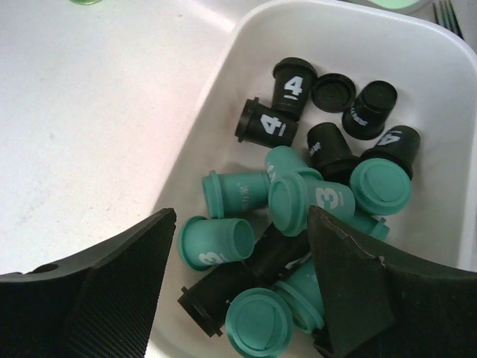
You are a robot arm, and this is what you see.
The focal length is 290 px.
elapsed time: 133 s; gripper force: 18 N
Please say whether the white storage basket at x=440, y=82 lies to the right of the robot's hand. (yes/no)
Yes.

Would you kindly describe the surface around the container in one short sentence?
The container sits on a plain, pale, smooth surface.

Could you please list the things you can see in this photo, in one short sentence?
I can see a bin holding small green and black cup-shaped pieces, some marked with numbers, along with two dark gripper fingers.

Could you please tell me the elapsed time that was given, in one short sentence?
The elapsed time given was 133 s.

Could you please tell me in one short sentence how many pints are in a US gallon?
There are eight US pints in a US gallon.

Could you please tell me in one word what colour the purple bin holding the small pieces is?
White

